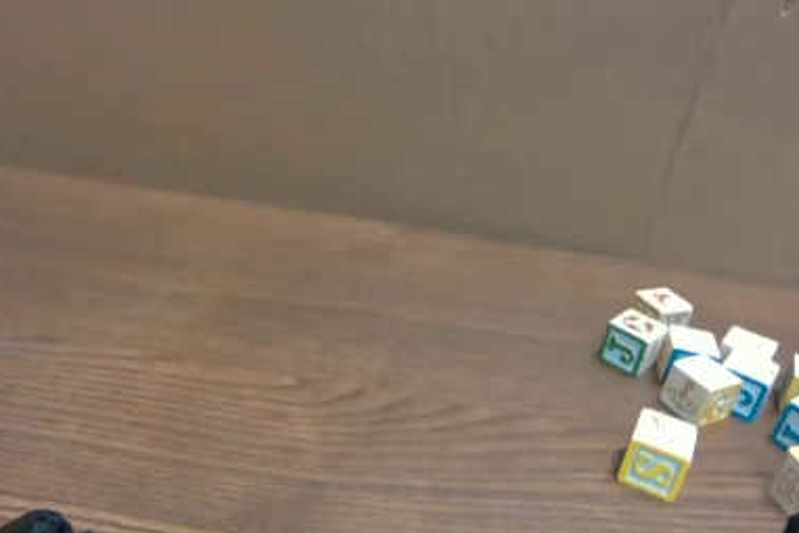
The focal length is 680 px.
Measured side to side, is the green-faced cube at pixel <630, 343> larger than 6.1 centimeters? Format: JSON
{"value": false}
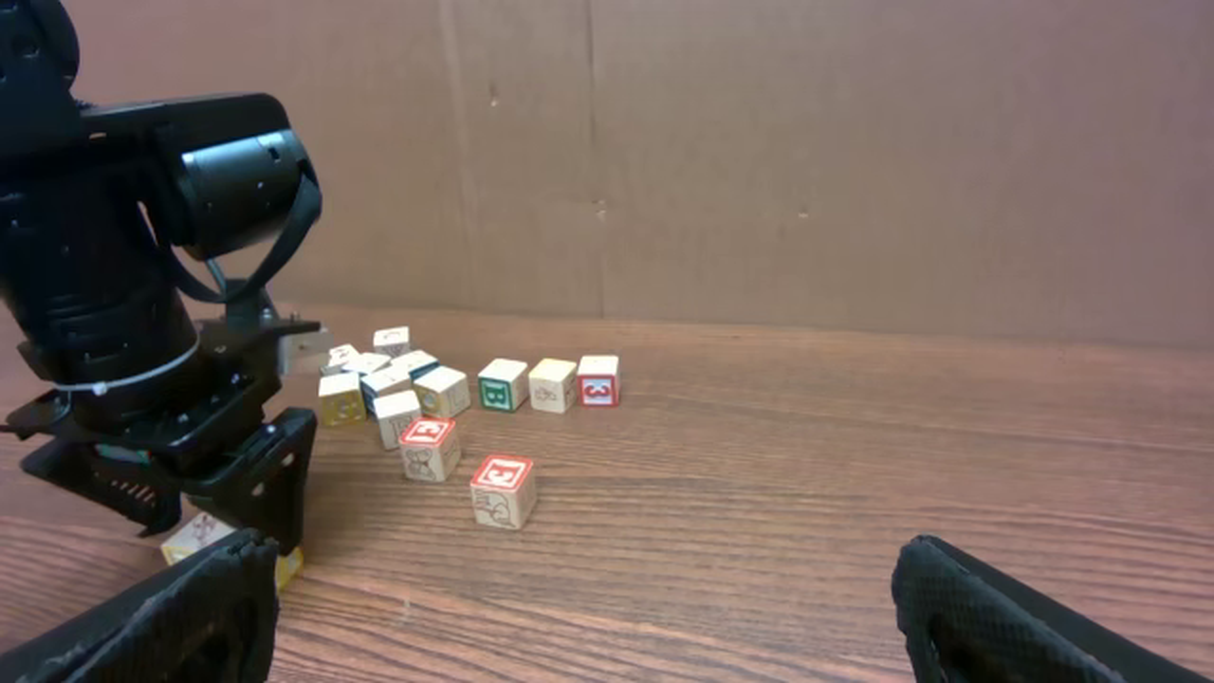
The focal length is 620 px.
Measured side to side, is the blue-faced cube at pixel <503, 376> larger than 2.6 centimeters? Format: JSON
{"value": true}
